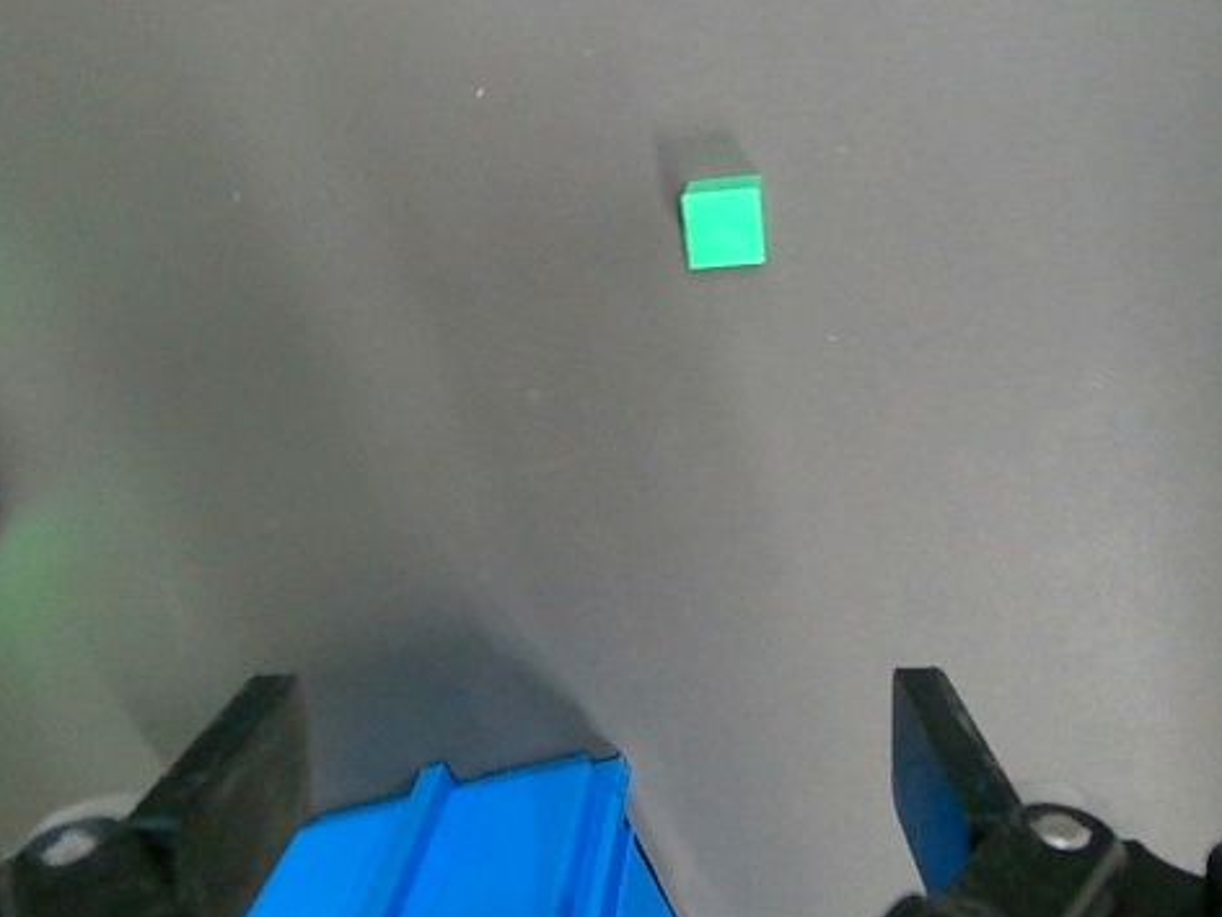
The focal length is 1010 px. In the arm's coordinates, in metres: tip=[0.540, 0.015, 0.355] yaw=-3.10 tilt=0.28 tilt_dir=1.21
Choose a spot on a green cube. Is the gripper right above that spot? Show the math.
Green cube: at (723, 229)
Where the gripper would land: (721, 244)
Error right in the image ≈ 0.001 m
Error up in the image ≈ 0.007 m
Image right, in the arm's axes = (cos(yaw), sin(yaw)) = (cos(-3.10), sin(-3.10)) = (-0.999, -0.042)
Image up, in the arm's axes = (-sin(yaw), cos(yaw)) = (0.042, -0.999)
Move = error right × image right + error up × image up = 0.001 × (-0.999, -0.042) + 0.007 × (0.042, -0.999) = (-0.001, -0.007) m
New position = tip + move = (0.540, 0.015) + (-0.001, -0.007) = (0.539, 0.008) m
Length of the move = √((-0.001)² + (-0.007)²) = 0.007 m
Lined up (within 0.02 m)? 0.007 < 0.02, so yes
